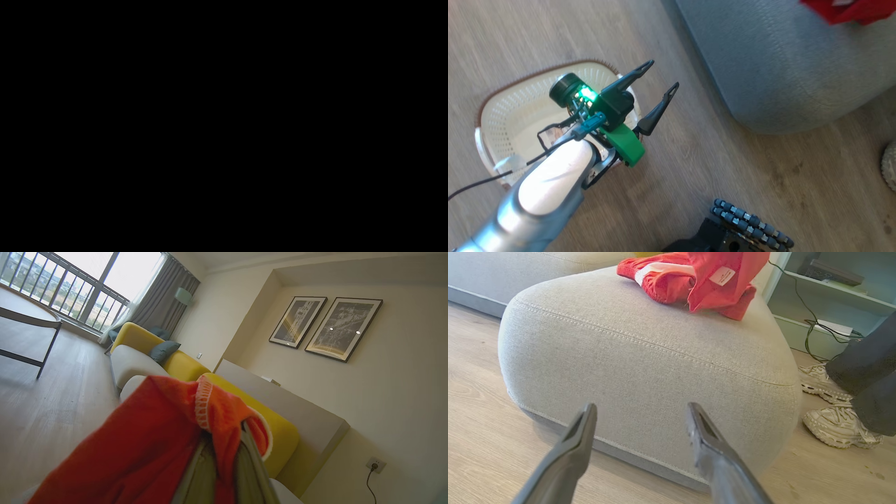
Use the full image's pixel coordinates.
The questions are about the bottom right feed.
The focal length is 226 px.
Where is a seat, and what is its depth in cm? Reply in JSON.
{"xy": [641, 346], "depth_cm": 35.4}
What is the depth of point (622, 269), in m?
0.434
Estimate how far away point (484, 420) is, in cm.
57.0
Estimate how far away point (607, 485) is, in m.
0.501
